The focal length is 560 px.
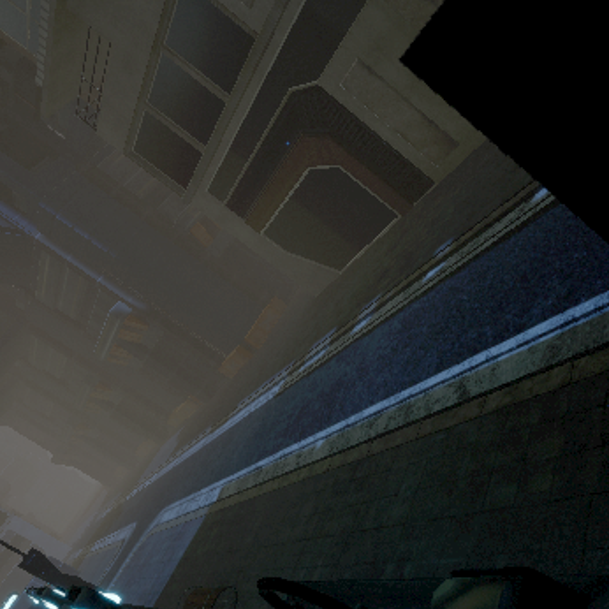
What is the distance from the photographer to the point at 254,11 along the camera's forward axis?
14.8 m

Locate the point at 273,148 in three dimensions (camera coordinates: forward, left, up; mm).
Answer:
(18017, 909, 4942)

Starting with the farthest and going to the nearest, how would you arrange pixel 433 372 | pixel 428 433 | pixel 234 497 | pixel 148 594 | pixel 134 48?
1. pixel 134 48
2. pixel 148 594
3. pixel 234 497
4. pixel 433 372
5. pixel 428 433

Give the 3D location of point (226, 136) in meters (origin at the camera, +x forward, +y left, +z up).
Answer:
(18.52, 2.46, 5.44)

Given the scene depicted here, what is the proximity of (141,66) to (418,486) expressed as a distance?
16.3 meters

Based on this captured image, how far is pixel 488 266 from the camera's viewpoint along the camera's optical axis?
8.70 metres

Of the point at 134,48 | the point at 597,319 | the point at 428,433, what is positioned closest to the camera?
the point at 597,319

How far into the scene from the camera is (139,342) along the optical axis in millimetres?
31496

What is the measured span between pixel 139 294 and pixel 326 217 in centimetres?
1352

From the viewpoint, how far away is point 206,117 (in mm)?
18620

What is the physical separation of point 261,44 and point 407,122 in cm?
445

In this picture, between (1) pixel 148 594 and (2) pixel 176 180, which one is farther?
(2) pixel 176 180

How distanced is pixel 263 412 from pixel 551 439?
12.9 m

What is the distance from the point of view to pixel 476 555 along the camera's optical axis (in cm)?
475

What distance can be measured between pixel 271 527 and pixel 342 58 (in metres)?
11.4

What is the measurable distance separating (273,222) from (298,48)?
6.81m

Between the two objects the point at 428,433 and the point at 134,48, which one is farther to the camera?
the point at 134,48

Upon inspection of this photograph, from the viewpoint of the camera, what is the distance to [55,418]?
54546 mm

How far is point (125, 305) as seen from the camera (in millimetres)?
29510

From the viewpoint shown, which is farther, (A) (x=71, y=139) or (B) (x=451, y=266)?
(A) (x=71, y=139)

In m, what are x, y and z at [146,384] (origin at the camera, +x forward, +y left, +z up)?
(37.90, 10.12, -5.24)

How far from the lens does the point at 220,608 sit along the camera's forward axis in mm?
9489

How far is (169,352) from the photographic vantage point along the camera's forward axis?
32.1 meters
